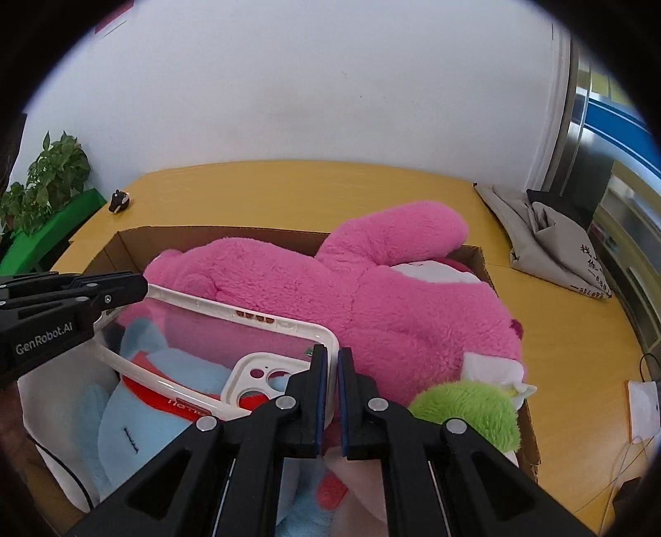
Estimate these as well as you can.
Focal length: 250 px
[request] Looking at this photo, is the spot at pixel (288, 401) farther from the camera than the spot at pixel (443, 142)? (Y/N)
[reply] N
[request] What's the straight distance from the spot at pixel (439, 333) over to the spot at pixel (533, 291), in millimetres?
[reply] approx. 324 mm
[request] Ranking the spot at pixel (284, 194) and the spot at pixel (250, 389) by distance from the camera, which comes out farther?
[reply] the spot at pixel (284, 194)
[request] please estimate depth for the spot at pixel (390, 431)
(in millimetres)
[reply] approx. 63 mm
